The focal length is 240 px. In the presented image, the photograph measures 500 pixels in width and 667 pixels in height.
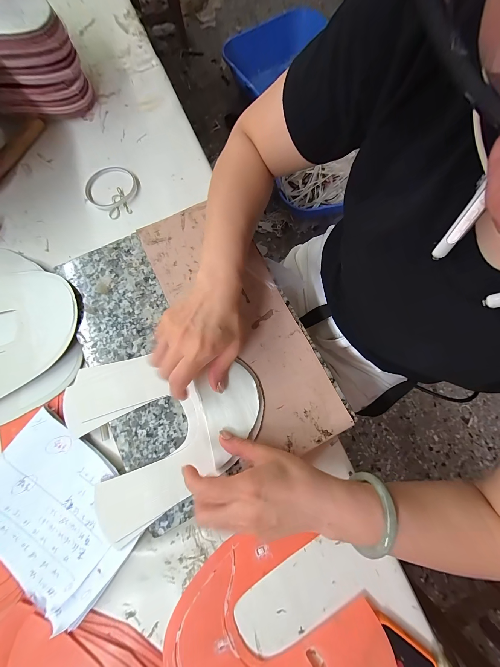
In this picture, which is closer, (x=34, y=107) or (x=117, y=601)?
(x=117, y=601)

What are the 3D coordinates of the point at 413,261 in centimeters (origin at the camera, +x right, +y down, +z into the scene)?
(15.7, -6.9, 22.7)

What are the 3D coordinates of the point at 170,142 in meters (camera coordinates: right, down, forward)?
(-0.140, -0.338, 0.419)

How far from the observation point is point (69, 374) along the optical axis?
32.2cm

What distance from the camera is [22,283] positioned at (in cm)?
34.1

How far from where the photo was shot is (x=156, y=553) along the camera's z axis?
0.281 meters

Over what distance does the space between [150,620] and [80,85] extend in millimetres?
793

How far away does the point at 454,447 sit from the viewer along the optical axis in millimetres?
981

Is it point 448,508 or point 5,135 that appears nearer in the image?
point 448,508

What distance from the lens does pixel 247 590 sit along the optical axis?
27.8 cm

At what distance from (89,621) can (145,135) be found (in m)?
0.696

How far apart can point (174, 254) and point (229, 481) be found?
29.7 centimetres

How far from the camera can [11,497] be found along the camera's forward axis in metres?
0.287

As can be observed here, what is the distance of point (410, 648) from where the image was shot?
26.1 cm

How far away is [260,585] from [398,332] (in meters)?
0.332

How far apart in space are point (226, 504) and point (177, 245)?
1.067ft

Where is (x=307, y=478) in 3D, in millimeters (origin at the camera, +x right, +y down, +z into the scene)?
(55, 137, 223)

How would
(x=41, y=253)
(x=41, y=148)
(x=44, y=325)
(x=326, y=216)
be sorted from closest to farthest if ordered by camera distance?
(x=44, y=325) < (x=41, y=253) < (x=41, y=148) < (x=326, y=216)

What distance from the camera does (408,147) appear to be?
0.188 m

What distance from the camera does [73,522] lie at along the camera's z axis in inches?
11.19

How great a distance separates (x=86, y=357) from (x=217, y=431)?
0.199 metres

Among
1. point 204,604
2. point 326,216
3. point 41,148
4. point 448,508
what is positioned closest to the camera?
point 448,508

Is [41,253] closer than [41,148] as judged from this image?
Yes
